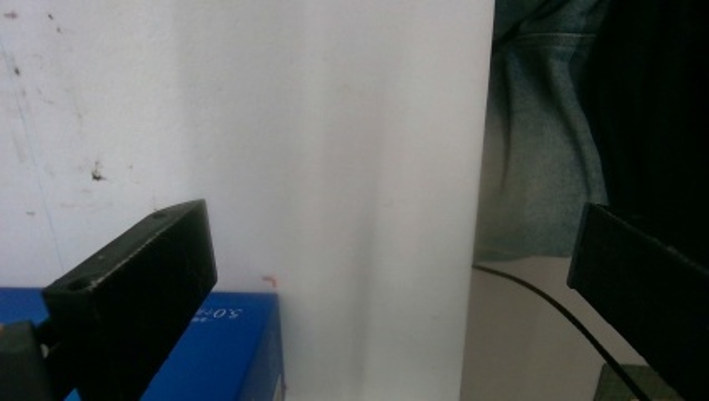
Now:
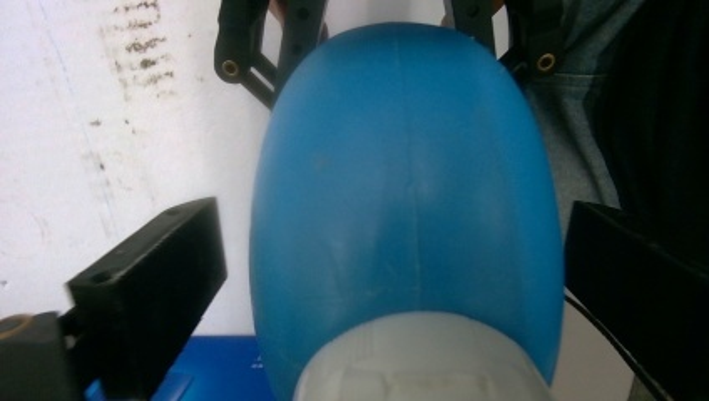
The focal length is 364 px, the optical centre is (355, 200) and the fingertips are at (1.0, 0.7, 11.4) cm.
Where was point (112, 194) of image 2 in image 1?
[29, 107]
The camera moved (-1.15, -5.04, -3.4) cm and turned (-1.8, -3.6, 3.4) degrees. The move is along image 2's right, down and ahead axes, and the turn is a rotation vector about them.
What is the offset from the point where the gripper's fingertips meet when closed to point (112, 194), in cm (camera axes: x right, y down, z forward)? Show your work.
In image 1: (29, 107)
Lens distortion: small
Without the rotation = (29, 107) rotated by (1.8, 3.6, -3.4) degrees = (61, 118)
Parallax in y = 118 − 194 = -76 px
Pixels from centre = 118 − 200 = -82 px
Depth = (focal length × move down − pixels from centre × move ahead) / parallax = (364 × (-5.04) − (-82) × (-3.4)) / (-76) = (-1834.56 − 278.8) / (-76) = -2113.36 / (-76) = 27.8 cm
Right of the camera = (x − centre x) × depth / focal length = (112 − 355) × 27.8 / 364 = -18.6 cm
Down from the camera = (y − centre y) × depth / focal length = (194 − 200) × 27.8 / 364 = -0.5 cm
From the fingertips = (right, down, depth) − fingertips = (-18.6, -0.5, 27.8) − (1.0, 0.7, 11.4) = (-19.6, -1.2, 16.4) cm
Between the fingers? no
